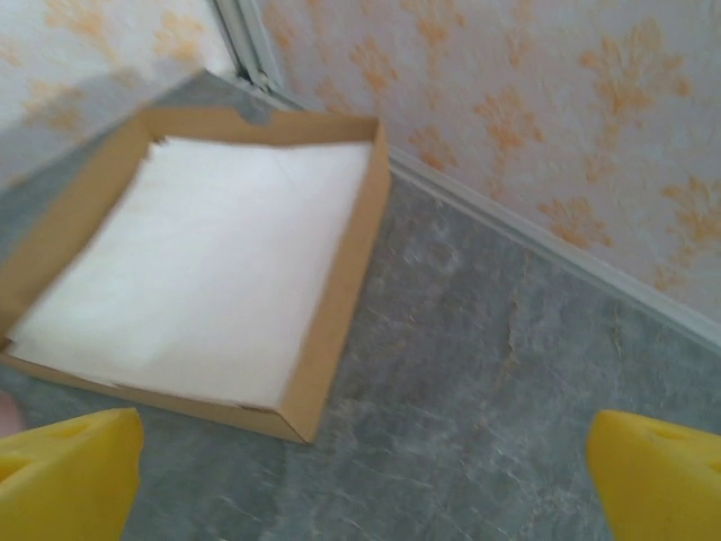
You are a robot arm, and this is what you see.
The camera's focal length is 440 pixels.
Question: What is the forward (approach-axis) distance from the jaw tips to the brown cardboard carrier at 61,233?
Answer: 216 millimetres

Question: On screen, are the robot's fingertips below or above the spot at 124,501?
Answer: above

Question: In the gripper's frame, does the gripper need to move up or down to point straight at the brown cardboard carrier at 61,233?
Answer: down

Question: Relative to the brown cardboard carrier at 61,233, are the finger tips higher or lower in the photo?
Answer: lower

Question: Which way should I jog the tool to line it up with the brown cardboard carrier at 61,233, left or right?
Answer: left

